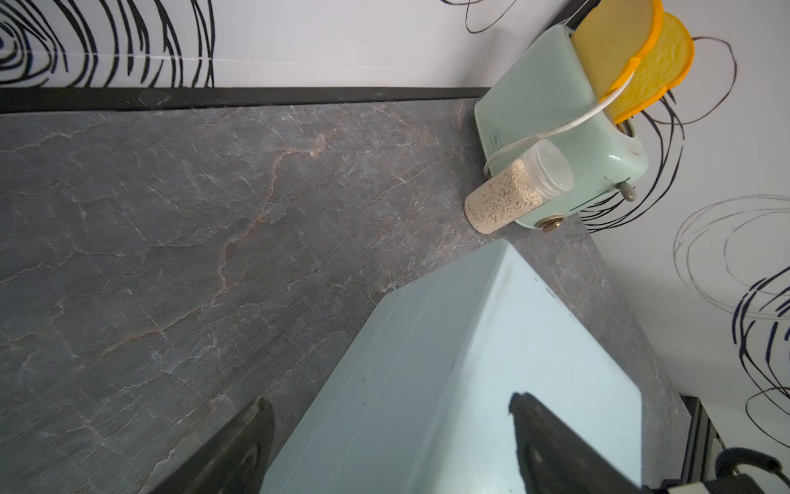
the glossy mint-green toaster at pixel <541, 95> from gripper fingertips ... 41.6cm.
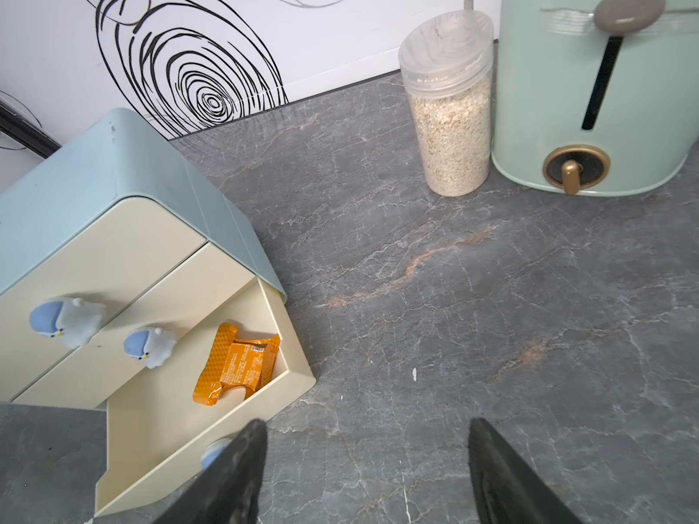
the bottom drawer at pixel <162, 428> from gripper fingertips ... 28.5cm.
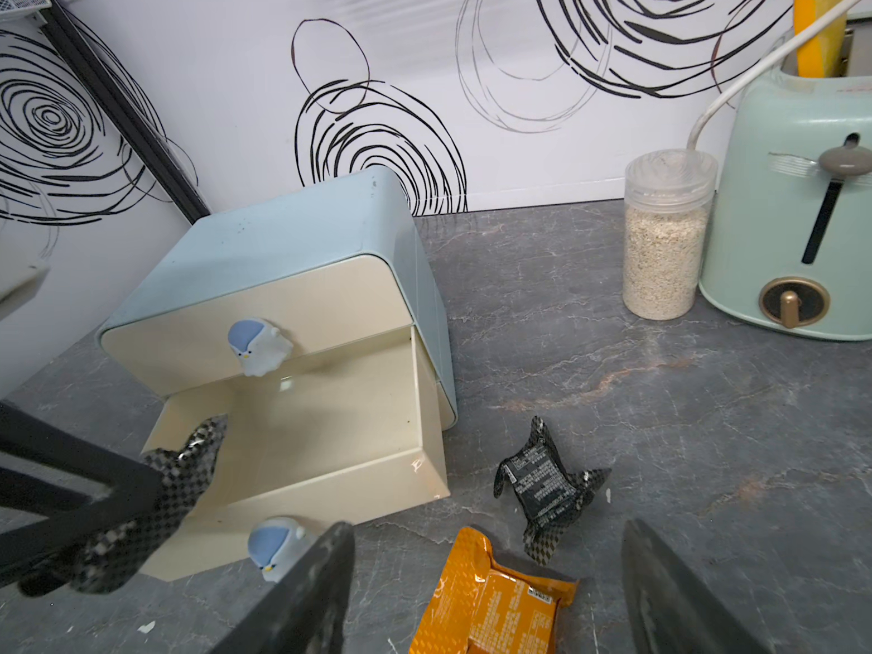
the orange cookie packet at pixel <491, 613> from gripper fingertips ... 15.0cm.
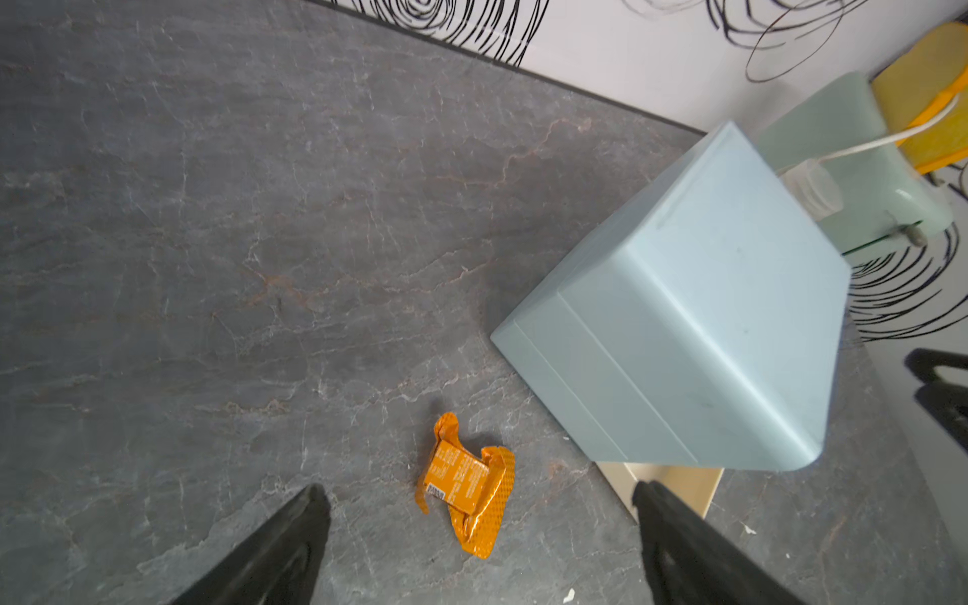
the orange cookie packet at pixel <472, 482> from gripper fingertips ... 15.5cm.
